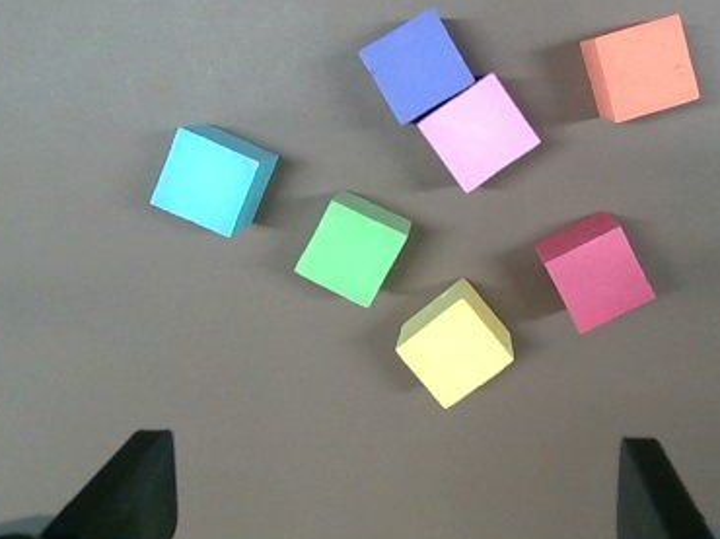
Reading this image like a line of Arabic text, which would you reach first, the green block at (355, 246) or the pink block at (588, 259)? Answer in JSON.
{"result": "the pink block"}
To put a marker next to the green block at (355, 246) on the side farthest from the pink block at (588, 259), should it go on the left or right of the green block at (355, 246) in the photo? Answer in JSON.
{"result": "left"}
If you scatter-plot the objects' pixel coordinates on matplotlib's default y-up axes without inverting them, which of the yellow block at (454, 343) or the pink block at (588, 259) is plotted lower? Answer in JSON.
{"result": "the pink block"}
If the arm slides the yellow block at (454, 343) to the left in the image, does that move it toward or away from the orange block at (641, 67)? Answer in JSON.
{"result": "away from"}
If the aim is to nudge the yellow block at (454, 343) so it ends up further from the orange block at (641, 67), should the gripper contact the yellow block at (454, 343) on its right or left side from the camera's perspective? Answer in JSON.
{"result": "right"}
